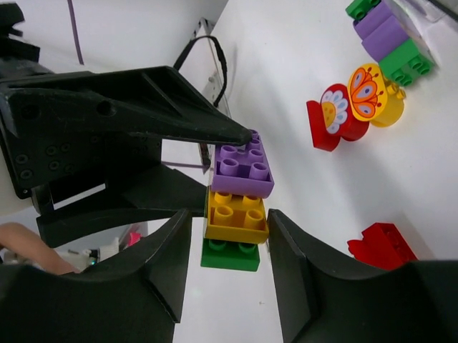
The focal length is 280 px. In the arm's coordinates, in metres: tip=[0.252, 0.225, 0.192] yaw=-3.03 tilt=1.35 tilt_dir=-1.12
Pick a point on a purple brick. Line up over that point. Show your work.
Purple brick: pixel (242, 171)
Where the gripper would land: (228, 215)
Offset right in the picture ~ 0.009 m
Offset up in the picture ~ 0.023 m
Picture right, in the arm's axes = (cos(yaw), sin(yaw)) = (cos(-3.03), sin(-3.03)) = (-0.994, -0.111)
Picture up, in the arm's axes = (-sin(yaw), cos(yaw)) = (0.111, -0.994)
Move = offset right * picture right + offset up * picture up = 0.009 * (-0.994, -0.111) + 0.023 * (0.111, -0.994) = (-0.006, -0.024) m
Target = tip + move = (0.252, 0.225) + (-0.006, -0.024) = (0.246, 0.201) m
Length of the move = sqrt((-0.006)**2 + (-0.024)**2) = 0.025 m
Lined up already (within 0.02 m)? 0.025 >= 0.02, so no
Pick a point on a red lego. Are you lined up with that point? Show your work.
Red lego: pixel (383, 249)
Where the gripper would land: (228, 215)
Offset right in the picture ~ -0.015 m (as if seen from straight overhead; perspective puts the point's pixel right of the landing spot)
Offset up in the picture ~ -0.013 m
Picture right, in the arm's axes = (cos(yaw), sin(yaw)) = (cos(-3.03), sin(-3.03)) = (-0.994, -0.111)
Picture up, in the arm's axes = (-sin(yaw), cos(yaw)) = (0.111, -0.994)
Move = offset right * picture right + offset up * picture up = -0.015 * (-0.994, -0.111) + (-0.013) * (0.111, -0.994) = (0.013, 0.015) m
Target = tip + move = (0.252, 0.225) + (0.013, 0.015) = (0.265, 0.240) m
Length of the move = sqrt(0.013**2 + 0.015**2) = 0.01985 m
Lined up (within 0.02 m)? 0.01985 < 0.02, so yes
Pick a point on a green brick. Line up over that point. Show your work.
Green brick: pixel (220, 254)
Where the gripper would land: (228, 215)
Offset right in the picture ~ -0.008 m
Offset up in the picture ~ -0.019 m
Picture right, in the arm's axes = (cos(yaw), sin(yaw)) = (cos(-3.03), sin(-3.03)) = (-0.994, -0.111)
Picture up, in the arm's axes = (-sin(yaw), cos(yaw)) = (0.111, -0.994)
Move = offset right * picture right + offset up * picture up = -0.008 * (-0.994, -0.111) + (-0.019) * (0.111, -0.994) = (0.006, 0.020) m
Target = tip + move = (0.252, 0.225) + (0.006, 0.020) = (0.258, 0.245) m
Length of the move = sqrt(0.006**2 + 0.020**2) = 0.021 m
Lined up already (within 0.02 m)? 0.021 >= 0.02, so no
